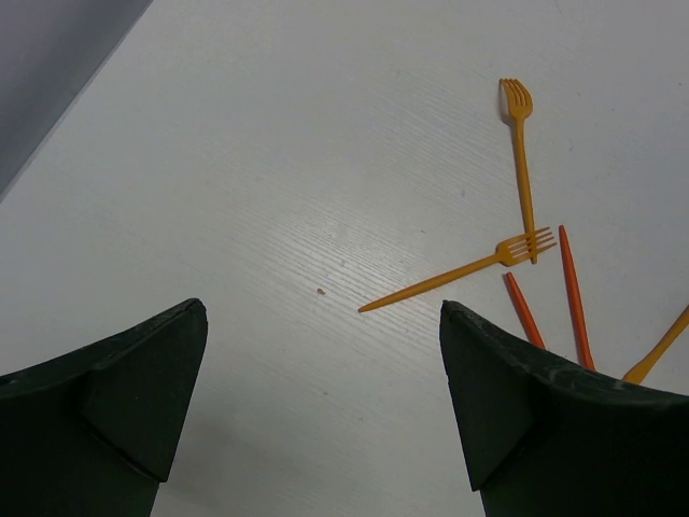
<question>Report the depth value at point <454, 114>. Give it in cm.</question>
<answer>38.3 cm</answer>
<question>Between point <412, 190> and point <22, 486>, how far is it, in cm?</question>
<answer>33.4 cm</answer>
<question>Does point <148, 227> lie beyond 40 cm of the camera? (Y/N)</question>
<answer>N</answer>
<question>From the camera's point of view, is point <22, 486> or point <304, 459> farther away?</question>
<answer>Point <304, 459></answer>
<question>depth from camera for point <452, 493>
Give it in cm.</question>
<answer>32.5 cm</answer>
